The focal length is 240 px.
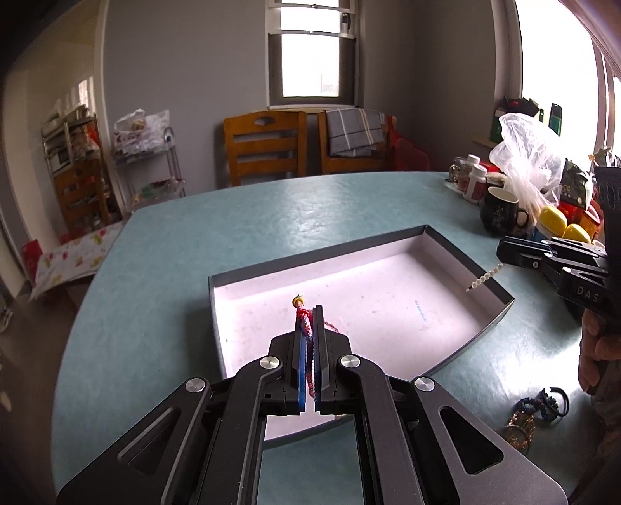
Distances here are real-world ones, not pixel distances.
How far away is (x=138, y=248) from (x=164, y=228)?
0.219 feet

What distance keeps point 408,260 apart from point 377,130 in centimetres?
101.3

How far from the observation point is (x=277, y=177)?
1.228 m

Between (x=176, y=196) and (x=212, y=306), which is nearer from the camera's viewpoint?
(x=212, y=306)

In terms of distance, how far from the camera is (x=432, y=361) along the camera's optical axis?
190 mm

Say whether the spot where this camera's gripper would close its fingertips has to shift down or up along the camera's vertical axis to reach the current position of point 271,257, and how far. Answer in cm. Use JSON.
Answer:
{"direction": "up", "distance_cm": 3.4}

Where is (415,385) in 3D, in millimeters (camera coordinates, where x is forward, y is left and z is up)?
(63, -34, -41)

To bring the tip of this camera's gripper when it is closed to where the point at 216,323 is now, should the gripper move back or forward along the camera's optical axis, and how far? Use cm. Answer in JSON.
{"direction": "forward", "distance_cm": 5.8}

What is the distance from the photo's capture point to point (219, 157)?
44.78 inches

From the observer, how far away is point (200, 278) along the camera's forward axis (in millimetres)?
287

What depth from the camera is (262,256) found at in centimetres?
32.5

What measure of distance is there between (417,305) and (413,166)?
3.489ft

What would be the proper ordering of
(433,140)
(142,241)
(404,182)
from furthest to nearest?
(433,140) > (404,182) > (142,241)

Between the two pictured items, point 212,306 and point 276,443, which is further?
point 212,306

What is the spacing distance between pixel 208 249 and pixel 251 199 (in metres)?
0.178

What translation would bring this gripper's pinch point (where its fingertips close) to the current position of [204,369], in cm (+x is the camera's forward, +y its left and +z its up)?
(5.8, 9.8, -7.0)

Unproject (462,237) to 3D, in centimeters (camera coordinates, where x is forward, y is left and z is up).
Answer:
(36.6, -27.3, 3.5)

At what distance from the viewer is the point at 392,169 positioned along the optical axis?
1160 mm

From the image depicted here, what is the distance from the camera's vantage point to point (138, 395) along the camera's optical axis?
154mm

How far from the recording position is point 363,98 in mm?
1116

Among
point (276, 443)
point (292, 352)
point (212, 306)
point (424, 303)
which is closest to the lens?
point (292, 352)

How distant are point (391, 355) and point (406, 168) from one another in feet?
3.711

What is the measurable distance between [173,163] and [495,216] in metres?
1.354

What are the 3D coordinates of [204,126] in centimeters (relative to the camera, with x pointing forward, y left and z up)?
(100.7, 54.3, 66.7)

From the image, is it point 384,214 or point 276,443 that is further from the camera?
point 384,214

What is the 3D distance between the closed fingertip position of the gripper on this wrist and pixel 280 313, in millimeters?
118

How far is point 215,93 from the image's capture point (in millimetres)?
923
